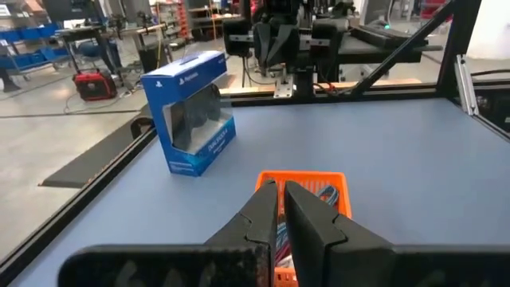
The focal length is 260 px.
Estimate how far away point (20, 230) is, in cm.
161.5
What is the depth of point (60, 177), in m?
2.08
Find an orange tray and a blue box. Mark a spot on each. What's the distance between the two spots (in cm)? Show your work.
Orange tray: pixel (314, 180), depth ≈ 36.8 cm
Blue box: pixel (194, 119), depth ≈ 46.1 cm
Gap in the image plane ≈ 21.6 cm
Depth gap = 46.1 - 36.8 = 9.3 cm
Straight-line distance = √(gap in the image plane² + depth gap²) = √(21.6² + 9.3²) = 23.5 cm
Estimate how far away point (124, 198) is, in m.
0.46
